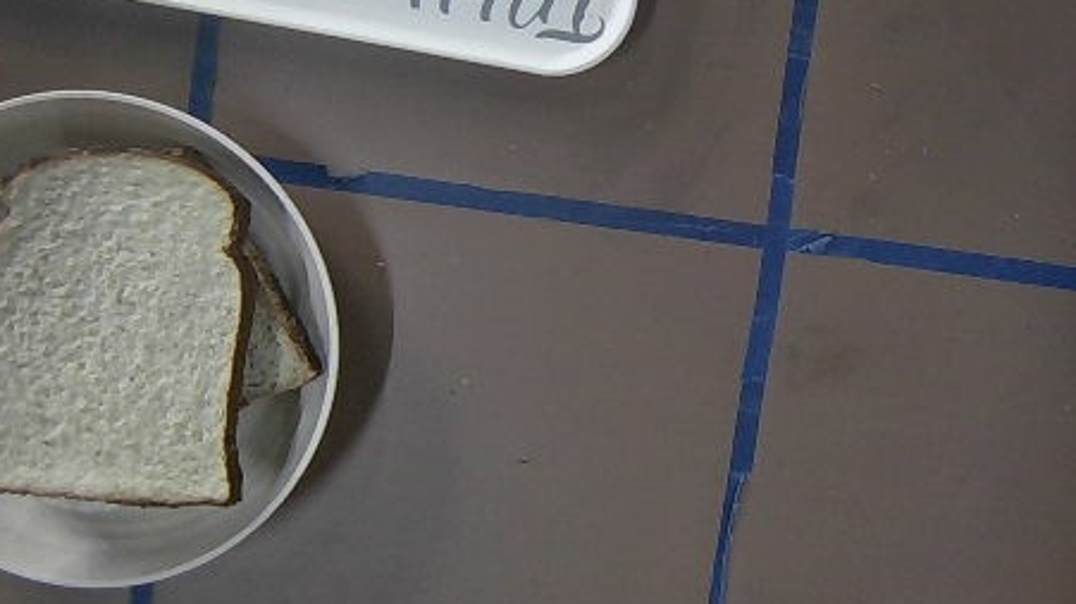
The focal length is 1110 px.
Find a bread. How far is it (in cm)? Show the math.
Location: (99, 335)
Endpoints: (87, 498), (108, 150)
Apparent size = sqrt((108 - 87)^2 + (498 - 150)^2) = 349 px
True size ≈ 13.3 cm
Depth = focal length * true size / apparent size = 1110 * 13.3 / 349 = 42.3 cm
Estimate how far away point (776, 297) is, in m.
0.469
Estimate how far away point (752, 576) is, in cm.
47.6
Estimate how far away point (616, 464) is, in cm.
47.2
